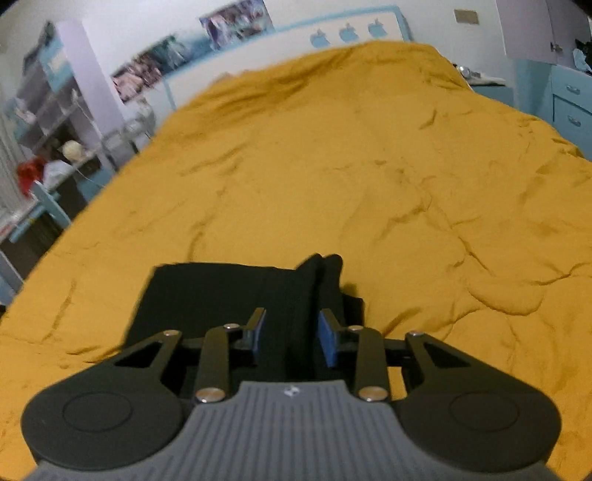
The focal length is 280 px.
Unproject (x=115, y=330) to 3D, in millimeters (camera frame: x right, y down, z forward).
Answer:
(-296, 128, 368)

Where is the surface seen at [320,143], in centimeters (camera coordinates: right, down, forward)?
(6.1, -28.5, 69.4)

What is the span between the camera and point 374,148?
1.860ft

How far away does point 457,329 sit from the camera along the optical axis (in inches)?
8.43

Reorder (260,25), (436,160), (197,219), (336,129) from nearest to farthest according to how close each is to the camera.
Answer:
1. (436,160)
2. (197,219)
3. (336,129)
4. (260,25)

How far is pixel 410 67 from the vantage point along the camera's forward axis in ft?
3.294

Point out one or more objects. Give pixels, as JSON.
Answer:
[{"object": "garment", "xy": [315, 289]}]

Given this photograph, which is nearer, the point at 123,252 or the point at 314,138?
the point at 123,252

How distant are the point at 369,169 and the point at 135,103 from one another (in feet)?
7.184

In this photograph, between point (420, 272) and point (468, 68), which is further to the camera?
point (468, 68)

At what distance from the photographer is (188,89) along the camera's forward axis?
1.667 metres

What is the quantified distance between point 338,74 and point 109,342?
4.633 feet

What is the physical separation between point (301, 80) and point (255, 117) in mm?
341

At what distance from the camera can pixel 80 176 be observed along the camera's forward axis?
170.6cm

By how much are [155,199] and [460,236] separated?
32.83 inches

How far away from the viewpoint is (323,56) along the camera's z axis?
4.017 feet

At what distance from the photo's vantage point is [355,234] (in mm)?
383

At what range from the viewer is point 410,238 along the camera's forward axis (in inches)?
13.39
